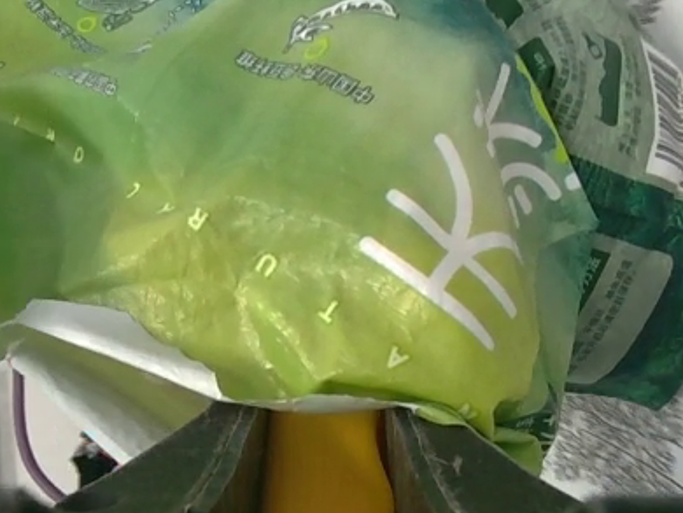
**How much is the distance from the point at 281,102 to the point at 190,323?
A. 0.09 m
B. 0.05 m**
B

**If I'm looking through this camera, how far away is the point at 119,121?
A. 0.14 m
B. 0.25 m**
A

**Which is the more faraway one, the point at 30,324 or the point at 25,62?
A. the point at 30,324
B. the point at 25,62**
B

**From the viewpoint of this shot, is the point at 190,323 under 0.08 m away?
A. Yes
B. No**
B

**What is the depth value of the point at 281,102?
A. 0.23 m
B. 0.13 m
C. 0.39 m
D. 0.67 m**
B

